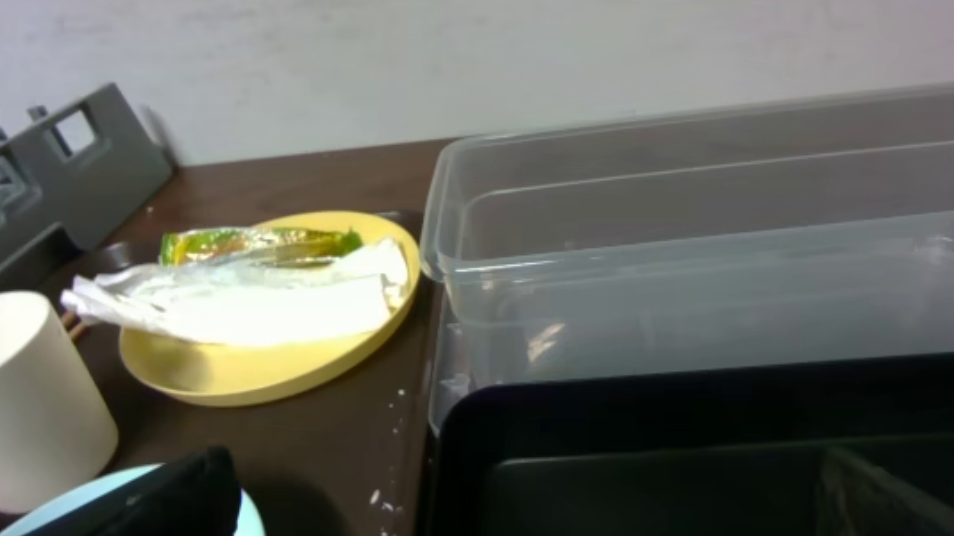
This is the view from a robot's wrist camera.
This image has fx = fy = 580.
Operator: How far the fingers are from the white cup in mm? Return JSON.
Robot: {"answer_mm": 257}
